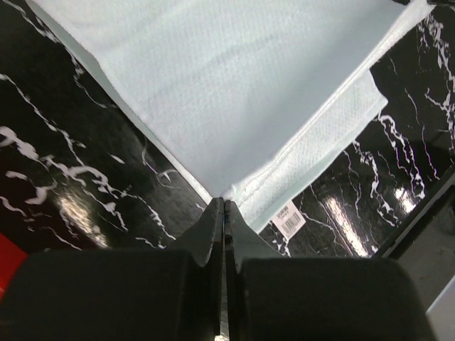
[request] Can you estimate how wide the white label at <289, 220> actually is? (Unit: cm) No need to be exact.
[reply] 3cm
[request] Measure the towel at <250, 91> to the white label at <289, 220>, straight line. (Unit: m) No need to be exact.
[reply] 0.14m
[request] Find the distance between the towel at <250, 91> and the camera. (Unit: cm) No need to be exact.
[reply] 23cm
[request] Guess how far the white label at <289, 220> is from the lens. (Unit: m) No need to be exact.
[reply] 0.30m
